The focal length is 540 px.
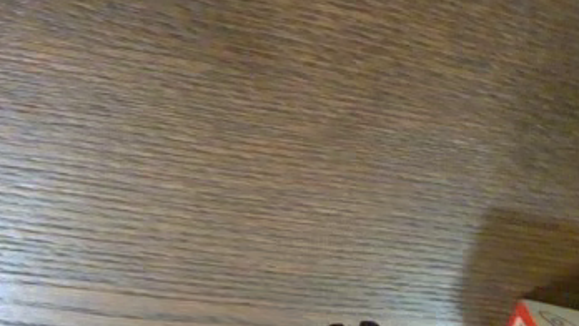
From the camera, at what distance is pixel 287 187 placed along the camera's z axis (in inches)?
5.49

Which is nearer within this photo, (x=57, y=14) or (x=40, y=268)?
(x=57, y=14)

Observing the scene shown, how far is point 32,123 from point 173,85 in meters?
0.036

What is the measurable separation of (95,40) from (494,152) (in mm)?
100

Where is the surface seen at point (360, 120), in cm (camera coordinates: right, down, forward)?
(1.8, -1.0, 13.3)

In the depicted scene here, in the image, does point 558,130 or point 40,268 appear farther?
point 40,268

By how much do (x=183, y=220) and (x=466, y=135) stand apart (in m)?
0.076

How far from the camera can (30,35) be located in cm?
13.1

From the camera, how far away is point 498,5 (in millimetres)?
122

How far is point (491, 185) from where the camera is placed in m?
0.136

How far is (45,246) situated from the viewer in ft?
0.487

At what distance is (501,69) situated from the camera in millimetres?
126

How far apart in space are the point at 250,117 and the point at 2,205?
2.63 inches

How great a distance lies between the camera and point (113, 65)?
0.132 m

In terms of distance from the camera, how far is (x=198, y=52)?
0.130 m

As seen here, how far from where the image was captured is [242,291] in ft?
0.491

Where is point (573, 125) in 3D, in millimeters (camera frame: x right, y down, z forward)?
(72, -10, 130)

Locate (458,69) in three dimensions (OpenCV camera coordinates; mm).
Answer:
(41, -23, 127)

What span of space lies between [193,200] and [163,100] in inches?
1.04
